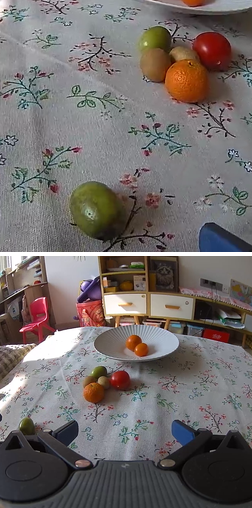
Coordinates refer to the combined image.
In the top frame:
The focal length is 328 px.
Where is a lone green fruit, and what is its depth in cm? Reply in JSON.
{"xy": [97, 210], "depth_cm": 16.2}
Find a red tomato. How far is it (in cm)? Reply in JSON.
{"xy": [211, 49], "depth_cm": 26.3}
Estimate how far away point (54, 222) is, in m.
0.180
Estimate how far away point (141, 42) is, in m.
0.276
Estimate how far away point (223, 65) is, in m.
0.269
